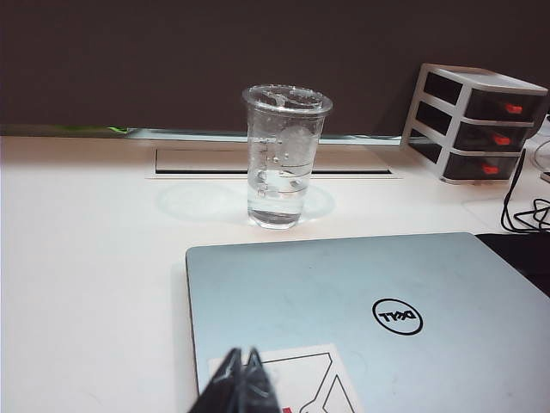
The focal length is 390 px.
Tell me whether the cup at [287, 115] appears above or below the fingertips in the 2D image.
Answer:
above
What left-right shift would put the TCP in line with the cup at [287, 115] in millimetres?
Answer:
11 mm to the right
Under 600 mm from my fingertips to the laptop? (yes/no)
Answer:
yes
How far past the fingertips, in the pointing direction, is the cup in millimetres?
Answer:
310 mm
